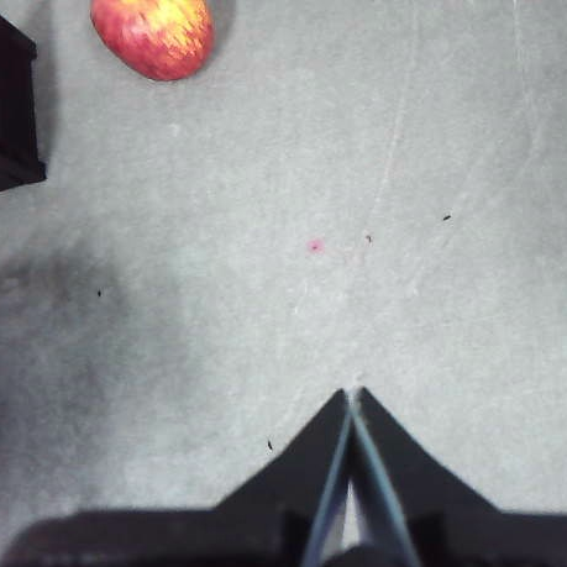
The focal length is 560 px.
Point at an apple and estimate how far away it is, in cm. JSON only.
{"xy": [153, 35], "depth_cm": 35.4}
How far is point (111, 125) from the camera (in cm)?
41.5
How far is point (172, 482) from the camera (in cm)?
36.1
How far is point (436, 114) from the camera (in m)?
0.37
